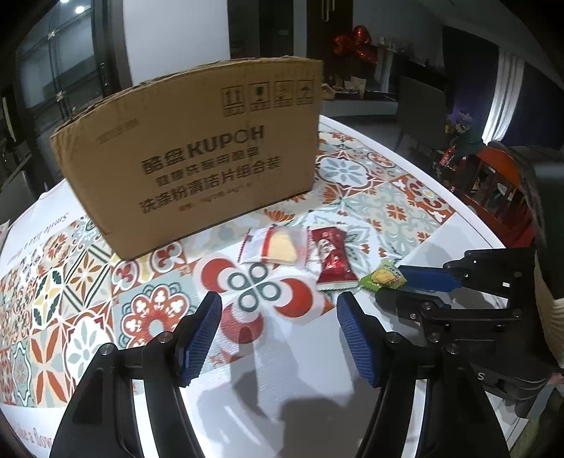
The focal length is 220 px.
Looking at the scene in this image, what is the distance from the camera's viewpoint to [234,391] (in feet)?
0.392

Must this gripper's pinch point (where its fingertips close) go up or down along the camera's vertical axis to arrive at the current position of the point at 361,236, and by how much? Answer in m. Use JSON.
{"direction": "up", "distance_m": 0.038}

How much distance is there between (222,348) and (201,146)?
0.501 ft

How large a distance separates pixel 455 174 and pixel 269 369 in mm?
600

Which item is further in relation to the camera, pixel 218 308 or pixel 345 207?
pixel 345 207

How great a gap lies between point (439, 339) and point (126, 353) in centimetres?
15.0

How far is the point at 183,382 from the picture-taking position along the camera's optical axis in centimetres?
6.0

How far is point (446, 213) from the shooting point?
0.232 metres

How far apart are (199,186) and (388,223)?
7.76 inches

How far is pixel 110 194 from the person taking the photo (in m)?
0.131

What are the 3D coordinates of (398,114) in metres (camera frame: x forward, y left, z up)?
(1.146, -0.821, 0.865)

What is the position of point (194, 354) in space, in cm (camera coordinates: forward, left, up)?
(7.4, 3.4, -4.6)

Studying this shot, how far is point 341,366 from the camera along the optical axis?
13.0cm

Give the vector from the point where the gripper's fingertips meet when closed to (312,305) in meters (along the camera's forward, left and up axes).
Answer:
(0.032, -0.026, -0.016)

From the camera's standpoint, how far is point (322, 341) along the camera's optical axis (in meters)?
0.143

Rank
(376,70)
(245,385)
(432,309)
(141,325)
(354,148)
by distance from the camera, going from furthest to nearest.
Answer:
(376,70) > (354,148) > (141,325) > (245,385) > (432,309)

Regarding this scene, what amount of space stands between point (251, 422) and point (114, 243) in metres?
0.190

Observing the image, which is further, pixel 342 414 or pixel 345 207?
pixel 345 207

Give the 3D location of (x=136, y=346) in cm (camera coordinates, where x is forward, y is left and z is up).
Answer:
(13.4, 11.8, -8.8)

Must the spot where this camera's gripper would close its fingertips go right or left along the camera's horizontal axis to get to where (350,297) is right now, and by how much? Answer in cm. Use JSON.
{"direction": "right", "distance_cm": 3.8}

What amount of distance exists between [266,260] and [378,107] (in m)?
2.875

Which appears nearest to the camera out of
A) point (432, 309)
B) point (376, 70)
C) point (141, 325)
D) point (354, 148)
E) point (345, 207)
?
point (432, 309)

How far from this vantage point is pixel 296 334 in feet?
0.483

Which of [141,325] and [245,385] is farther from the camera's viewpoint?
[141,325]

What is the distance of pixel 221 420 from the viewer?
0.104 m

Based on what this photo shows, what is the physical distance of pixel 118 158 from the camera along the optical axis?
117 mm

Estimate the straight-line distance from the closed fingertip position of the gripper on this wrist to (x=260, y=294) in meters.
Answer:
0.042
